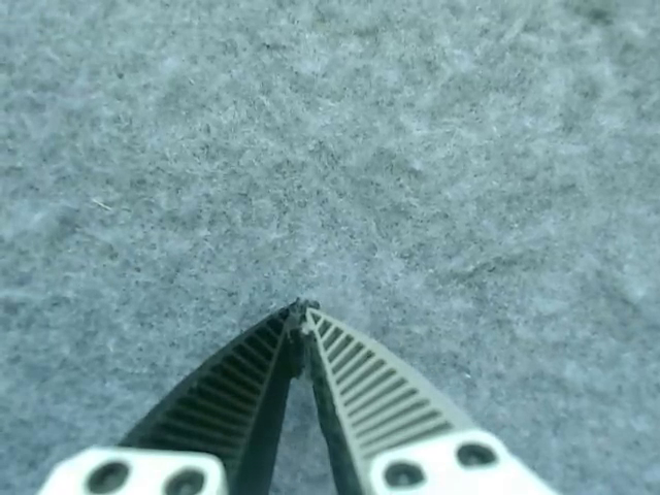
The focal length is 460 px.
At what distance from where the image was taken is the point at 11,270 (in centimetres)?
13.4

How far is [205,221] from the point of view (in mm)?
136

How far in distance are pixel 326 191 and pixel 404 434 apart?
76mm

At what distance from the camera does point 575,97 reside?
5.62 inches

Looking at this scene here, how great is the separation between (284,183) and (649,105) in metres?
0.115

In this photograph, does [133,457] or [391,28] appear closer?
[133,457]

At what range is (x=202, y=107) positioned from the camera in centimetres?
14.0

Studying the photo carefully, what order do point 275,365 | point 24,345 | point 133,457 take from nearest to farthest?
point 133,457 < point 275,365 < point 24,345

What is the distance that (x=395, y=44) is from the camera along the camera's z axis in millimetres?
143

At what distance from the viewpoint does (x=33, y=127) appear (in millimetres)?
138

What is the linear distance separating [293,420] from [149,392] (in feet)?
0.136

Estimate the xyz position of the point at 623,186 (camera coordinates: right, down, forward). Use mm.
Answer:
(88, -18, 141)

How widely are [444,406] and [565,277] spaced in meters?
0.073

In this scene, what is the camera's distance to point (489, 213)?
5.47 inches

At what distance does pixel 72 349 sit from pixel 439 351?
10.5cm

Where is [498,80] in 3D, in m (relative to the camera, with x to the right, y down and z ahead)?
(0.052, -0.051, 0.143)

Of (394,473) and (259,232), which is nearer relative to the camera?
(394,473)

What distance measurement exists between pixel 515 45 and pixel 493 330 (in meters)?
0.087

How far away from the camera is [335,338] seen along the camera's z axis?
115 mm

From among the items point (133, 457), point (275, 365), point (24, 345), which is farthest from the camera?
point (24, 345)

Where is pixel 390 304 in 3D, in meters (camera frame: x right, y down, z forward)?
(0.018, 0.017, 0.136)

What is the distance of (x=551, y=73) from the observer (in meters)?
0.143

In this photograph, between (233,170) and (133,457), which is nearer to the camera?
(133,457)
